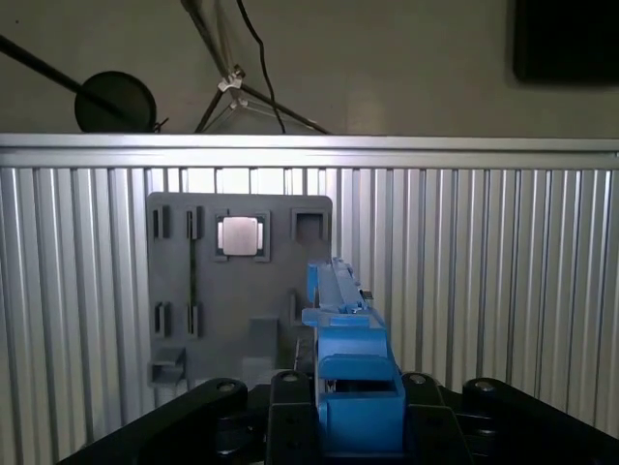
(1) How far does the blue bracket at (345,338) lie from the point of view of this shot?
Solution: 11.8 centimeters
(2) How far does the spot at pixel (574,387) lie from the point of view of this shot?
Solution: 48.8 centimeters
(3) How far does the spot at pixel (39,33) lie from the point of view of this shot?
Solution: 121.6 centimeters
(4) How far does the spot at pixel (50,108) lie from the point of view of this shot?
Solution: 122.9 centimeters
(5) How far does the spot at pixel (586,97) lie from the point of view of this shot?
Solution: 132.4 centimeters
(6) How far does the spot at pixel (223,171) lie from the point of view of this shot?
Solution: 44.6 centimeters
